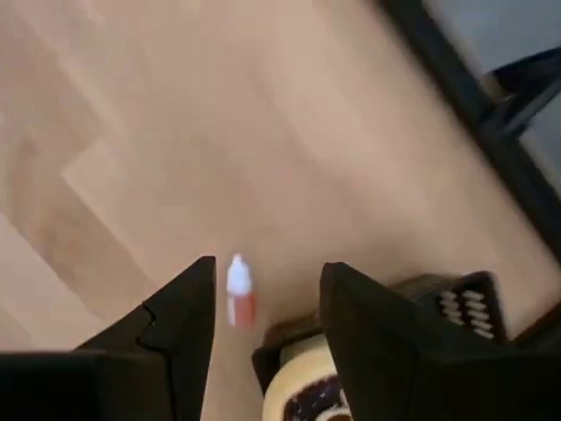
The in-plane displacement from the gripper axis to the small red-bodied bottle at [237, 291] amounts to 0.009 m left and 0.095 m down.
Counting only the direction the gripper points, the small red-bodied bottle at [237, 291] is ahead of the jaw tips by 0.136 m.
